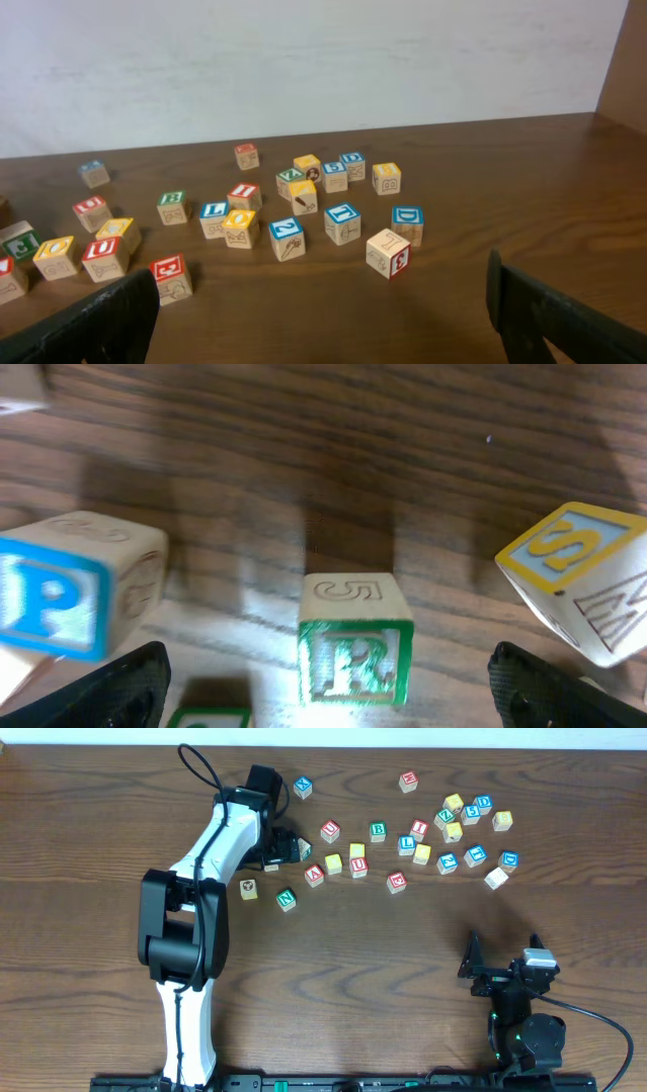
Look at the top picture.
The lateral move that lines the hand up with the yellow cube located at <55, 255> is 26 cm to the left.
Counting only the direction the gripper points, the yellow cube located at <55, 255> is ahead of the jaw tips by 19 cm.
